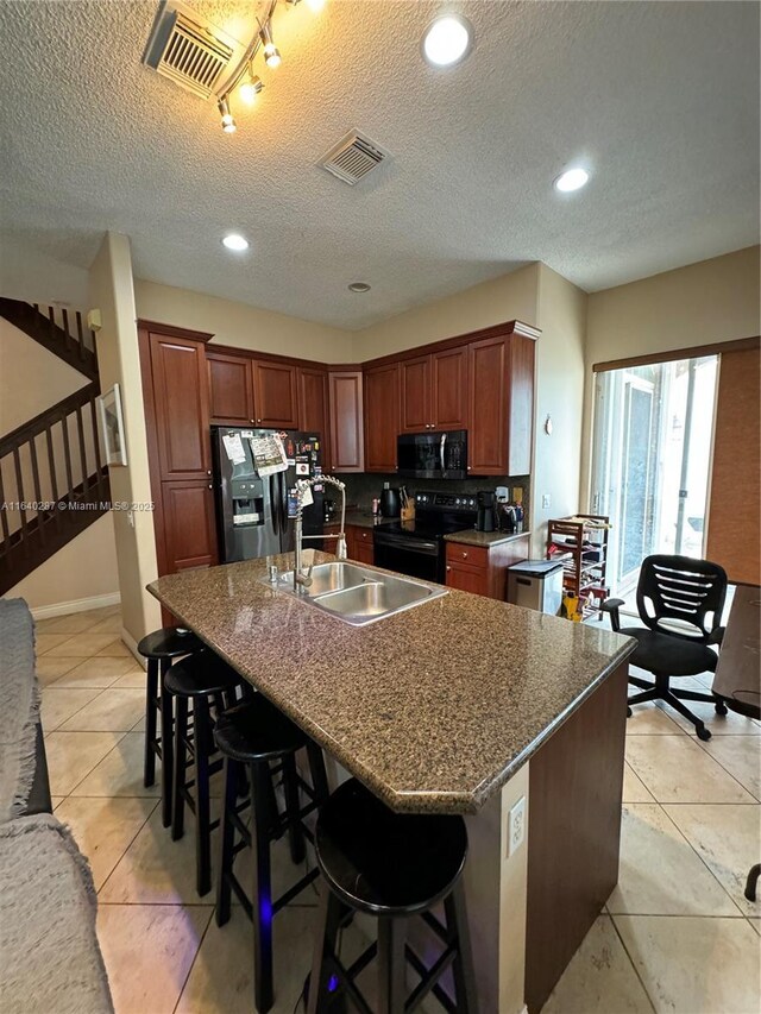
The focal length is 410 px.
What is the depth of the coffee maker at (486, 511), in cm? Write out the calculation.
Edge pixels: (486, 491), (487, 532)
Physical size ≈ 35.7 cm
Apparent size = √((487 - 486)² + (532 - 491)²) = 41 px
Distance = focal length · physical size / apparent size = 410 · 35.7 / 41 = 357.0 cm
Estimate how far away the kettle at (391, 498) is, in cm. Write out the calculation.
Edge pixels: (389, 483), (389, 519)
Physical size ≈ 37.8 cm
Apparent size = 519 - 483 = 36 px
Distance = focal length · physical size / apparent size = 410 · 37.8 / 36 = 430.5 cm
